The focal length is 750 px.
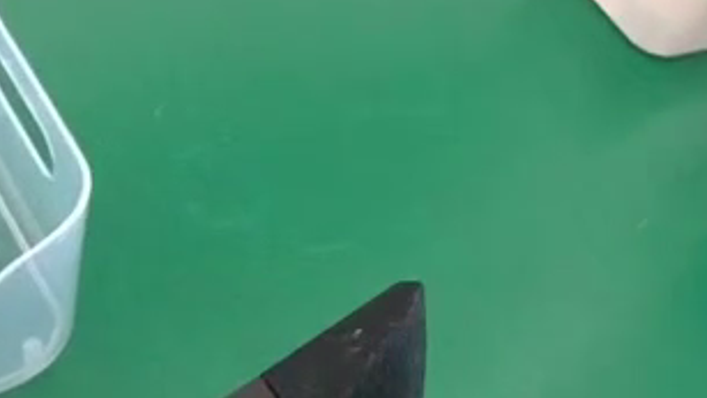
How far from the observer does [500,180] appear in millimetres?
374

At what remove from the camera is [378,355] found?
83 millimetres

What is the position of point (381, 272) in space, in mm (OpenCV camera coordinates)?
(13, 32, 326)

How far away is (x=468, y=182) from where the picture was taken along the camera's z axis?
0.37 meters

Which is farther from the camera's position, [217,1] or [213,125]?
[217,1]

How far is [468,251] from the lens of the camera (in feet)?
1.12

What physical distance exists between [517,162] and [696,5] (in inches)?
6.69

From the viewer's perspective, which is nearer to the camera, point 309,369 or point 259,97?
point 309,369

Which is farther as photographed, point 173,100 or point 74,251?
point 173,100

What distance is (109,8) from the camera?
389 millimetres

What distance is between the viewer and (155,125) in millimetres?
350

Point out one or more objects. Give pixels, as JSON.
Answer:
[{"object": "clear bin", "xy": [17, 171]}]

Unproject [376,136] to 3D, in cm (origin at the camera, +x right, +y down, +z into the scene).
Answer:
(1.3, -3.1, 37.4)

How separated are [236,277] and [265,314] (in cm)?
2.0

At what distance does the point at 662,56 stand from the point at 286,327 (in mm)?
320

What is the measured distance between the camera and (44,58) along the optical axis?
0.36 metres

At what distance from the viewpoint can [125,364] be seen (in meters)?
0.28

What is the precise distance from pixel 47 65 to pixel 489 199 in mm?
207
